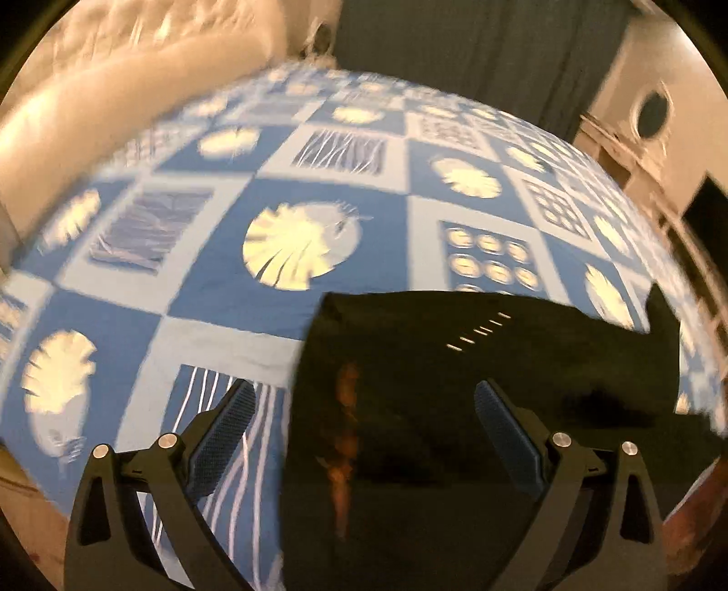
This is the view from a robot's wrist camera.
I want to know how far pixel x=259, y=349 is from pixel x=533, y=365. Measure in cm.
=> ~23.7 centimeters
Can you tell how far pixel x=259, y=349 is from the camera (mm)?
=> ~206 millimeters
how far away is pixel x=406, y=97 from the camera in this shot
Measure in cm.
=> ~79.6 centimeters
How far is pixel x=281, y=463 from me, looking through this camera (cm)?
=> ~15.9 centimeters
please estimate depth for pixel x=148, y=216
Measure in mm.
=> ~277 millimeters
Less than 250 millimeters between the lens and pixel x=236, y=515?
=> yes
